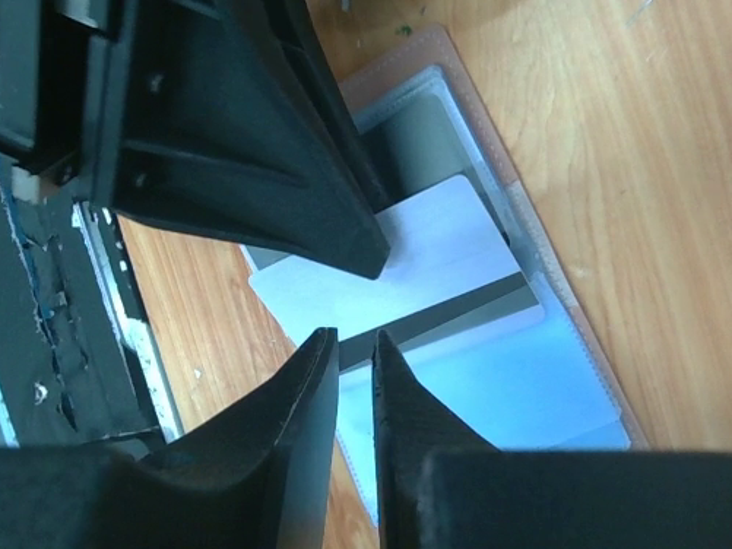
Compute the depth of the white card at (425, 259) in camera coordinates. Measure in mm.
196
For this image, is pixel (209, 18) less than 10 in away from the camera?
Yes
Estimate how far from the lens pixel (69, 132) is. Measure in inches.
6.3
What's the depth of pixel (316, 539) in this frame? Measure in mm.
113
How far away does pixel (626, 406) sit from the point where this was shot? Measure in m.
0.194
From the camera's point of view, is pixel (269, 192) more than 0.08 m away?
Yes
